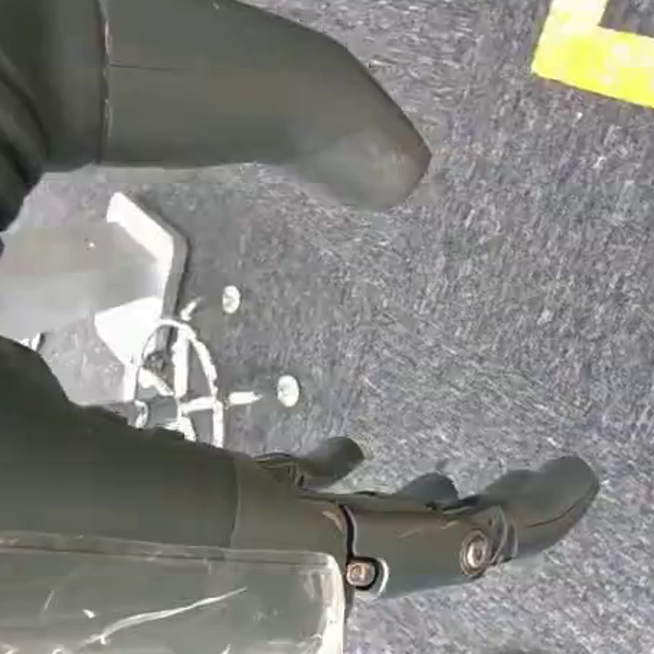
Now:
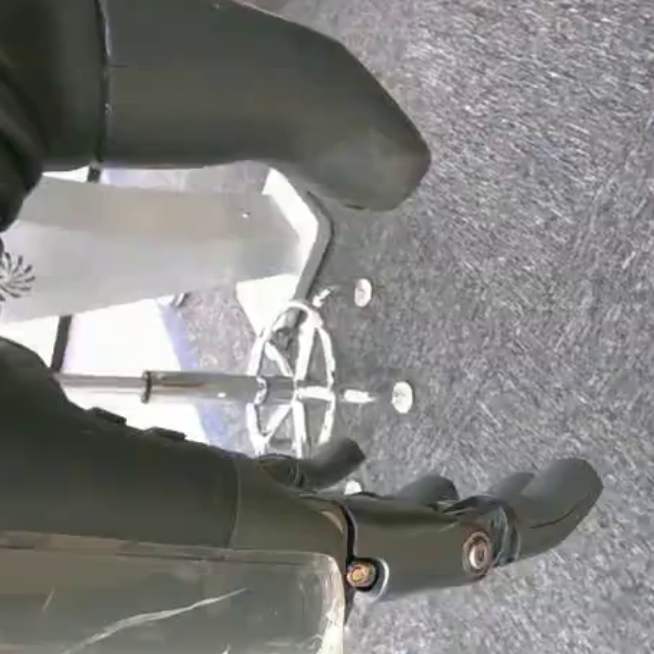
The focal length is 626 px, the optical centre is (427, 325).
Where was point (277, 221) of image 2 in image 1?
[127, 246]
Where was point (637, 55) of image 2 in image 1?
[445, 36]
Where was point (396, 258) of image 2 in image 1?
[258, 259]
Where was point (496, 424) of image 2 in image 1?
[380, 393]
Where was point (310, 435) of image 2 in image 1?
hidden
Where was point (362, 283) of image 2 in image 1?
[228, 289]
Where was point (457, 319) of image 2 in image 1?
[327, 304]
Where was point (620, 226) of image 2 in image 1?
[457, 190]
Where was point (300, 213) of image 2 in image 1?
[152, 235]
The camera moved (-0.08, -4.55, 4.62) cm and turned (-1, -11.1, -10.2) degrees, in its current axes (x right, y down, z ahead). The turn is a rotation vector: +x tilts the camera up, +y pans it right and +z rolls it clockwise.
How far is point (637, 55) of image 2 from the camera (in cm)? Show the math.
In image 1: (445, 36)
Lens distortion: small
Without the rotation = (445, 36) rotated by (1, 11.1, 10.2) degrees = (623, 32)
Shift in y = 32 - 55 = -23 px
Pixels from centre = 32 - 325 = -293 px
Depth = (focal length × move down - pixels from centre × move ahead) / shift = (626 × (-4.55) - (-293) × 4.62) / (-23) = (-2848.3 - (-1353.66)) / (-23) = -1494.64 / (-23) = 65.0 cm
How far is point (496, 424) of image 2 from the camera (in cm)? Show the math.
In image 1: (380, 393)
Lens distortion: small
Without the rotation = (380, 393) rotated by (1, 11.1, 10.2) degrees = (491, 384)
Shift in y = 384 - 424 = -40 px
Pixels from centre = 384 - 325 = 59 px
Depth = (focal length × move down - pixels from centre × move ahead) / shift = (626 × (-4.55) - 59 × 4.62) / (-40) = (-2848.3 - 272.58) / (-40) = -3120.88 / (-40) = 78.0 cm
